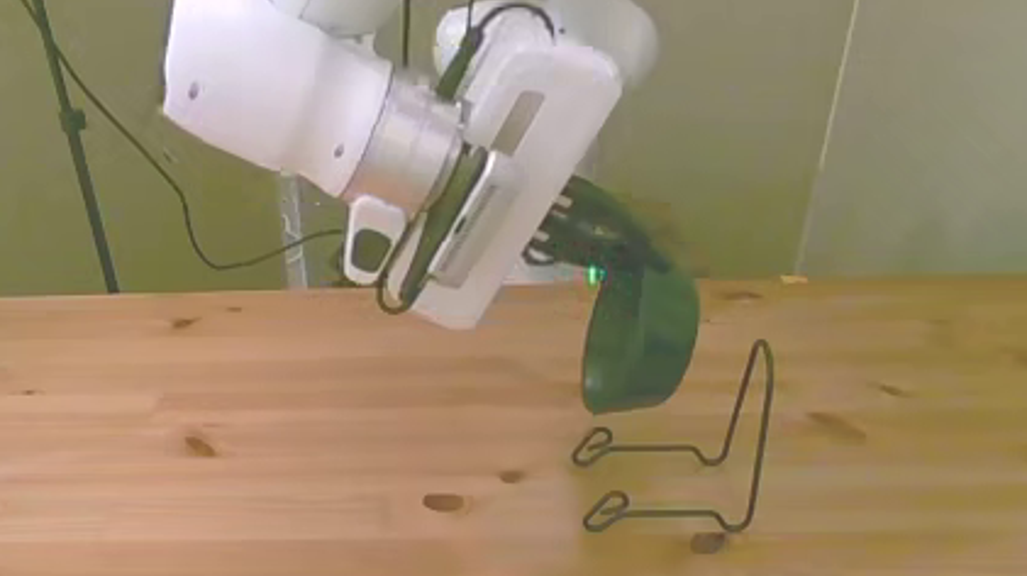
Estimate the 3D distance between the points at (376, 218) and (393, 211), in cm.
1.2
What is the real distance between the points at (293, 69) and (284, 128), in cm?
3.2
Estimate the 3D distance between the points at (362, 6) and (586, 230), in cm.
19.6
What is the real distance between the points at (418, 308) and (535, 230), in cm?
9.3
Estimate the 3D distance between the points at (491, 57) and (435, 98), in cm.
4.0
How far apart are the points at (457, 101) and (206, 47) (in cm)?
15.0
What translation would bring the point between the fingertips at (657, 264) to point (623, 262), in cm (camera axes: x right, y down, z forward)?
-2.6, 0.0, -1.4
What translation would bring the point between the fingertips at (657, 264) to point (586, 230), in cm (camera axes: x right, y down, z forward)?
-5.3, -1.9, -2.9
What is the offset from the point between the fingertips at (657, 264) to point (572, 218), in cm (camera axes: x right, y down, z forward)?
-6.3, -2.6, -3.4
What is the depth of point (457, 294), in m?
0.639
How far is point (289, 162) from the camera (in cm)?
55.9
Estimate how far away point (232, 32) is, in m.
0.525
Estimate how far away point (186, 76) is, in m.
0.525
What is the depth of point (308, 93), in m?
0.535
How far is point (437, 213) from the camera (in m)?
0.591
